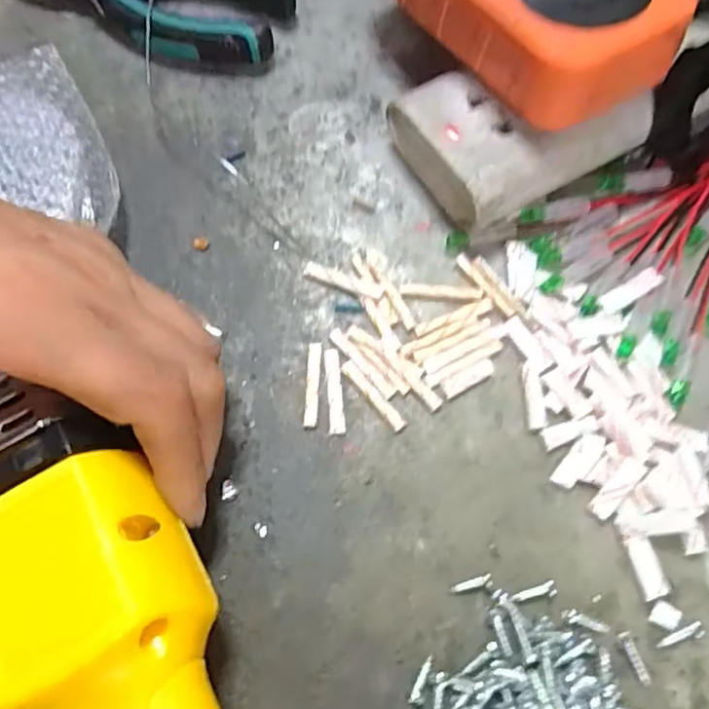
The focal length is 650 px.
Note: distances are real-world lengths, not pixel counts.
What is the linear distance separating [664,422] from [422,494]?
0.274 ft

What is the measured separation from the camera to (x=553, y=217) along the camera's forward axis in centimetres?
24.5

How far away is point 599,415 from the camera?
220 millimetres

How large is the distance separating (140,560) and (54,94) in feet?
0.646

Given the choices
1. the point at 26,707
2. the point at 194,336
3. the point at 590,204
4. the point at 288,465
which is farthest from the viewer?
the point at 590,204

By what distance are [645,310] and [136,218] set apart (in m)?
0.197

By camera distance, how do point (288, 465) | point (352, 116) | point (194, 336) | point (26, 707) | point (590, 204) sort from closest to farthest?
point (26, 707) < point (194, 336) < point (288, 465) < point (590, 204) < point (352, 116)

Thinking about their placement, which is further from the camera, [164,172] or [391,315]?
[164,172]

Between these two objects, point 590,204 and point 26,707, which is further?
point 590,204

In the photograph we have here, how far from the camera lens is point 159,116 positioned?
275mm

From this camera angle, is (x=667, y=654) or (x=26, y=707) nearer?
(x=26, y=707)

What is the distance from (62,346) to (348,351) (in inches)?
3.99

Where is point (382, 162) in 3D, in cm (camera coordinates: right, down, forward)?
(1.1, -7.9, 26.3)

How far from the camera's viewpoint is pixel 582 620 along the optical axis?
0.659 ft

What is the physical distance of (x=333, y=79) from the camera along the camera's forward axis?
11.04 inches

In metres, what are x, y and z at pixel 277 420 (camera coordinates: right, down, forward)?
(-0.027, 0.023, 0.227)

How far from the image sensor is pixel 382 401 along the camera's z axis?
0.228 meters

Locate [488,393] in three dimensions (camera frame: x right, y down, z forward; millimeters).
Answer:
(46, 13, 229)

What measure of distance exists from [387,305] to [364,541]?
0.273 ft

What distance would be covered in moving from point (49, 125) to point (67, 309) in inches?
4.70

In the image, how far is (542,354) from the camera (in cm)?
23.0

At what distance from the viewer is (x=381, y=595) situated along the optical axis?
0.206 m

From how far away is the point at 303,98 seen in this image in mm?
277
